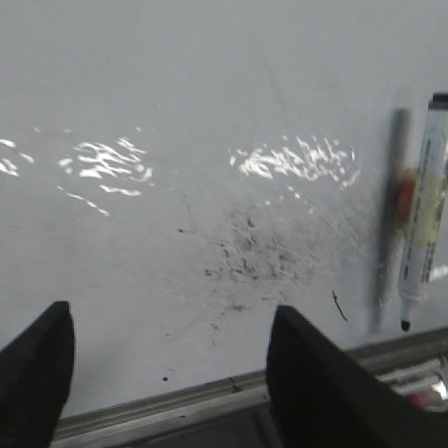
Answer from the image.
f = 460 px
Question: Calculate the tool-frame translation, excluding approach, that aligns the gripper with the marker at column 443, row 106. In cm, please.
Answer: The sideways and vertical offset from the gripper's axis to the marker at column 443, row 106 is 14.2 cm to the right and 3.5 cm up.

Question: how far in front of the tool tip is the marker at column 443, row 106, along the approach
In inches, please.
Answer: Approximately 5.8 in.

